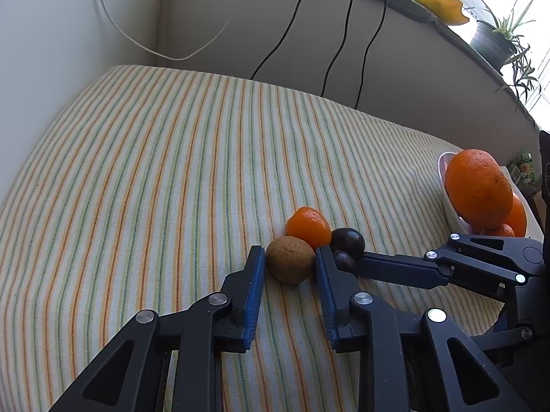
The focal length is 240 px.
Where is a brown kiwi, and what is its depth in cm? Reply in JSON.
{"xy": [289, 259], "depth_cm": 11.9}
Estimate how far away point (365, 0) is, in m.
0.301
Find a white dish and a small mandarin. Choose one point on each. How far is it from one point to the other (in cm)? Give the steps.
White dish: at (449, 199), depth ≈ 17.9 cm
Small mandarin: at (307, 226), depth ≈ 13.7 cm
Gap across the image ≈ 12.8 cm
Depth gap = 17.9 - 13.7 = 4.2 cm
Total distance = sqrt(gap across the image^2 + depth gap^2) = sqrt(12.8^2 + 4.2^2) = 13.5 cm
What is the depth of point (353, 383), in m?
0.096
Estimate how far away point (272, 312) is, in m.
0.114
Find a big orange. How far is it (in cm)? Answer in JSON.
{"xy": [478, 187], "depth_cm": 14.7}
